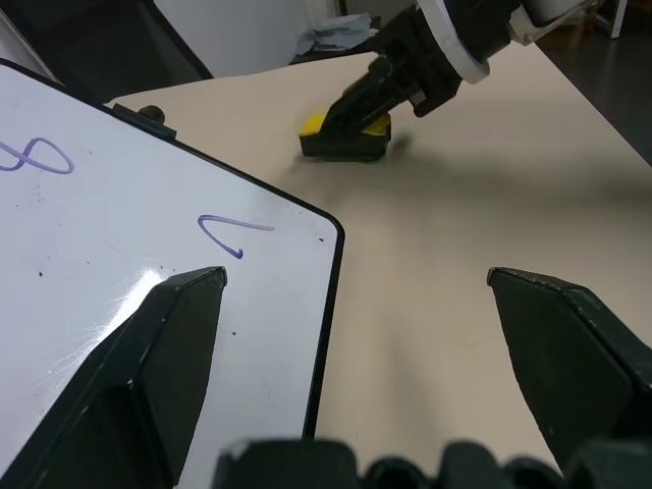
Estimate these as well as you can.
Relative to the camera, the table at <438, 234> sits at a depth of 25 cm.
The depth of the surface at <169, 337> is 7 cm.
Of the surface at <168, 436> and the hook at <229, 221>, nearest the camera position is the surface at <168, 436>.
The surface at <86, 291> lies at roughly 13 cm from the camera.
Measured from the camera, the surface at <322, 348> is 18 cm away.
